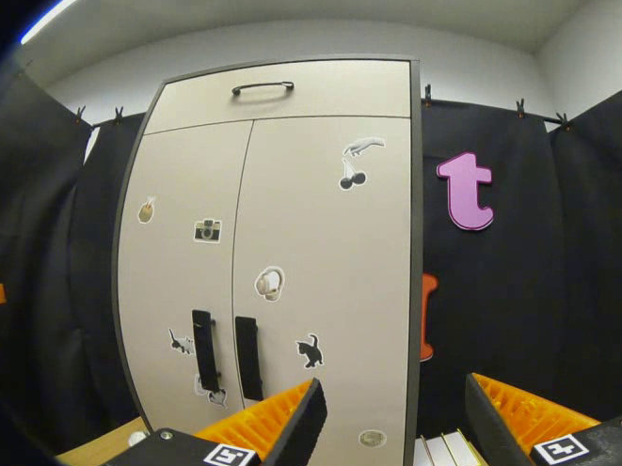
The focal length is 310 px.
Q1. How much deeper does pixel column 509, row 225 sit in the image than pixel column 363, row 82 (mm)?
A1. 320

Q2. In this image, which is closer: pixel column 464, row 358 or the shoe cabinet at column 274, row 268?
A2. shoe cabinet at column 274, row 268

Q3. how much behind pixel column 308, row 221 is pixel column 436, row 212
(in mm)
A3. 427

